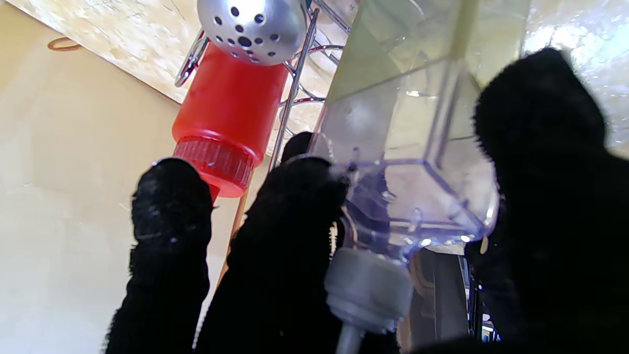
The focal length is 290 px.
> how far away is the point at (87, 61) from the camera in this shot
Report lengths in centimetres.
28.8 centimetres
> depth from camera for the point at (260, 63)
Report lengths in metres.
0.113 metres
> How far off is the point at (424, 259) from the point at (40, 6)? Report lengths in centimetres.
89.0 centimetres
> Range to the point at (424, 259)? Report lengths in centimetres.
81.9 centimetres
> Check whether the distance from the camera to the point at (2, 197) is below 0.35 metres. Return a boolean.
True
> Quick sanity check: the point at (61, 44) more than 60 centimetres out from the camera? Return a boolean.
False
